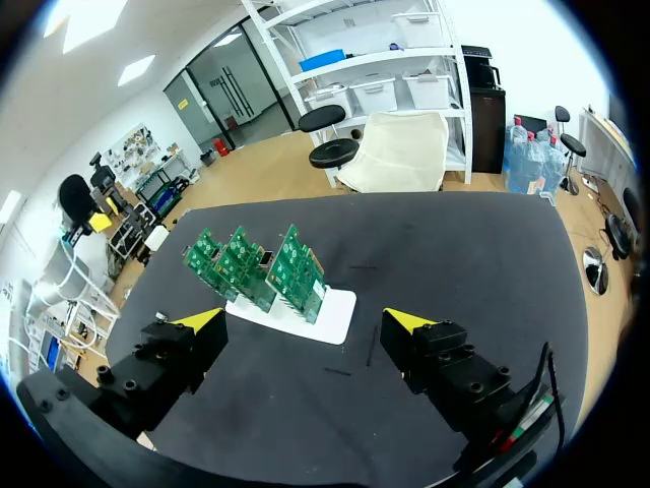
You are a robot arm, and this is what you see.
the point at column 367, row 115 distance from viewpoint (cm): 120.4
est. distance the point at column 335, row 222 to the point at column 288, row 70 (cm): 136.0
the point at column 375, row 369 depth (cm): 21.3
